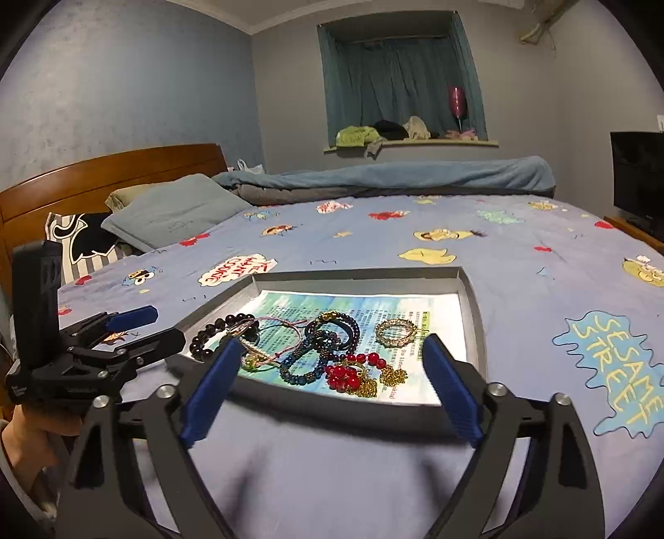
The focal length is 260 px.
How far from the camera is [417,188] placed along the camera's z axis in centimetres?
105.6

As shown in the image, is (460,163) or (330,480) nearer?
(330,480)

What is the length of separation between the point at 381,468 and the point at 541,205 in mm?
949

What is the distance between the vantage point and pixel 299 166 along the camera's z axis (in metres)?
2.378

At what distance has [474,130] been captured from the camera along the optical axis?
1.793 metres

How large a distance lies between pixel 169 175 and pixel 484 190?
172.8cm

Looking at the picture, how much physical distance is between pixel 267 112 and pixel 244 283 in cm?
253.3

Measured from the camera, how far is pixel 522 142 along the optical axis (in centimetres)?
156.9

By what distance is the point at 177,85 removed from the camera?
1.246m

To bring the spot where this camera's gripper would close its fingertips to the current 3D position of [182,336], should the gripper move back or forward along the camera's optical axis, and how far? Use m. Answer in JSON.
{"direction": "forward", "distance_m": 0.026}

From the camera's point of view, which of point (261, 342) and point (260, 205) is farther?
point (260, 205)

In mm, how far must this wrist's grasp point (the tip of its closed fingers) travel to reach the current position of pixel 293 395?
50

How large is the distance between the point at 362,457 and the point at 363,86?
3140 millimetres

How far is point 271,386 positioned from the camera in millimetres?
150

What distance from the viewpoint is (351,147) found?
7.086 feet

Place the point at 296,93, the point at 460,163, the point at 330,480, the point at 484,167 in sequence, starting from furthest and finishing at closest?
the point at 296,93
the point at 460,163
the point at 484,167
the point at 330,480

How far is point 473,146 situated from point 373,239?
6.565 feet

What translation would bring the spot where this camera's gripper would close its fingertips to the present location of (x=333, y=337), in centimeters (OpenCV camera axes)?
(0.3, 2.7, 11.5)

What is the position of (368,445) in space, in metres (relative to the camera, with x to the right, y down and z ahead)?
(0.024, 0.105, 0.127)

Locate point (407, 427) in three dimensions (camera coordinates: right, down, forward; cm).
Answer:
(4.6, 9.1, 12.4)

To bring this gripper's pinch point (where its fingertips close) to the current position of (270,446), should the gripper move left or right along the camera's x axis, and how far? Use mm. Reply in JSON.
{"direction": "left", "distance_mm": 39}

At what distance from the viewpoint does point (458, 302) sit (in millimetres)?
253

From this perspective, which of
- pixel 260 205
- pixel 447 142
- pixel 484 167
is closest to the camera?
pixel 484 167

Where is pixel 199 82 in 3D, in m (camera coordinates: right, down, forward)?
(-1.038, -1.523, 1.431)

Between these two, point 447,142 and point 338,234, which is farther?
point 447,142

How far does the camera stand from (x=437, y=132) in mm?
2305

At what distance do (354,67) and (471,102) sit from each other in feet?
4.528
